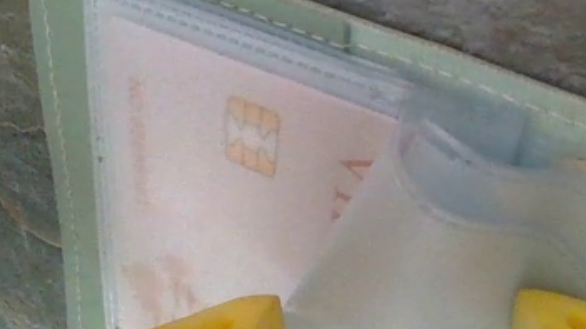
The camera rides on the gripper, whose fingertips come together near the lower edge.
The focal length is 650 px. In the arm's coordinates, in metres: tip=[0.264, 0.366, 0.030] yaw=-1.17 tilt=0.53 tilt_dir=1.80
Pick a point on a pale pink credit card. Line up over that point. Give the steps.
Pale pink credit card: at (231, 164)
Where the gripper would land: (394, 320)
Offset right in the picture ≈ -0.028 m
Offset up in the picture ≈ 0.017 m
Picture right, in the arm's axes = (cos(yaw), sin(yaw)) = (cos(-1.17), sin(-1.17)) = (0.390, -0.921)
Picture up, in the arm's axes = (-sin(yaw), cos(yaw)) = (0.921, 0.390)
Move = offset right × picture right + offset up × picture up = -0.028 × (0.390, -0.921) + 0.017 × (0.921, 0.390) = (0.005, 0.032) m
Target = tip + move = (0.264, 0.366) + (0.005, 0.032) = (0.269, 0.398) m
Length of the move = √(0.005² + 0.032²) = 0.032 m
Lined up already (within 0.02 m)? 0.032 ≥ 0.02, so no
